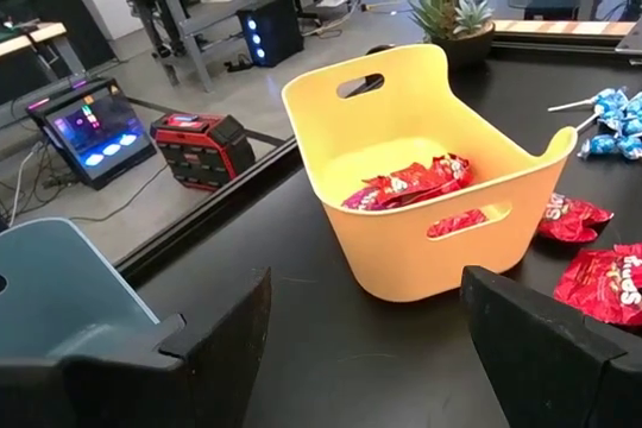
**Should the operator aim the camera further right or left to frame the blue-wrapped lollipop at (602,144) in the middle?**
right

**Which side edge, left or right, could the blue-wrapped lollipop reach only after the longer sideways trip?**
left

